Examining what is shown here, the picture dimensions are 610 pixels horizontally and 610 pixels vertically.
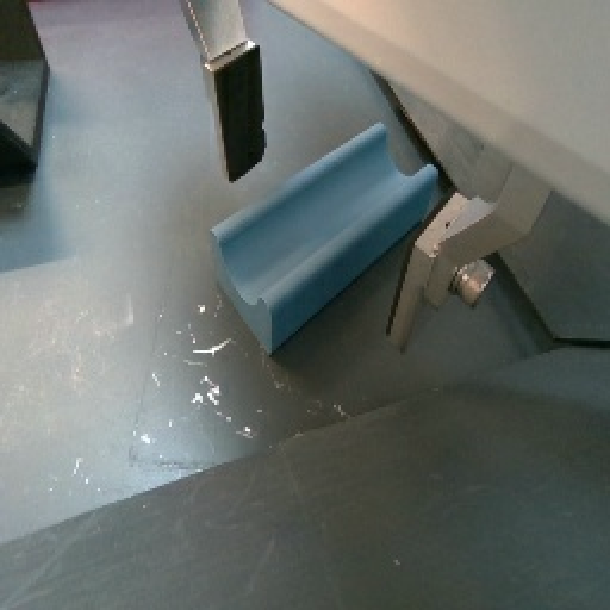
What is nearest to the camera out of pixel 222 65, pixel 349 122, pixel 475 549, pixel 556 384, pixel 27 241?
pixel 475 549

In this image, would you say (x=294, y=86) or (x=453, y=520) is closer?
(x=453, y=520)

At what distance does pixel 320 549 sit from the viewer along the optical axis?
7.7 centimetres

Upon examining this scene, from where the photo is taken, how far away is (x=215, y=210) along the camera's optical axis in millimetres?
181

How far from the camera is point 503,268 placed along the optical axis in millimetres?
175

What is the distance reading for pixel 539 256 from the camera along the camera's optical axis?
15.6 centimetres

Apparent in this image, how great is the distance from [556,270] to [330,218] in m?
0.094

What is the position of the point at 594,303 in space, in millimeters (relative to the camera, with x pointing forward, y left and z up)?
(139, -112, 0)

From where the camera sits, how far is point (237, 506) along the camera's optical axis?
0.094 metres

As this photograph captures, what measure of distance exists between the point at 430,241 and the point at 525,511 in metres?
0.060

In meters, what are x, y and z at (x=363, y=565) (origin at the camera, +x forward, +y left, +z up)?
(0.071, -0.013, -0.038)

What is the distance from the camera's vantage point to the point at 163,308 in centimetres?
15.2

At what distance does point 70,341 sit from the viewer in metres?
0.142

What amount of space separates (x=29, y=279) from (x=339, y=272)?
0.422 ft

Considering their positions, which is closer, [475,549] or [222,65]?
[475,549]

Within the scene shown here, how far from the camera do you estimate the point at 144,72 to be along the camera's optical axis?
0.775ft

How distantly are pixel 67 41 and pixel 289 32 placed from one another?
0.153 meters

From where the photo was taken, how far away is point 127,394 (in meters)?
0.133

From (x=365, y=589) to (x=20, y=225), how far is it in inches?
7.26

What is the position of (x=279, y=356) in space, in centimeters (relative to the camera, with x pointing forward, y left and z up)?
(14.5, 0.7, -1.5)

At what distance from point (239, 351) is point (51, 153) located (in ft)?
0.453

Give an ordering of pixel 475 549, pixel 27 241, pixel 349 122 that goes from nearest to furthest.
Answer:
pixel 475 549
pixel 27 241
pixel 349 122
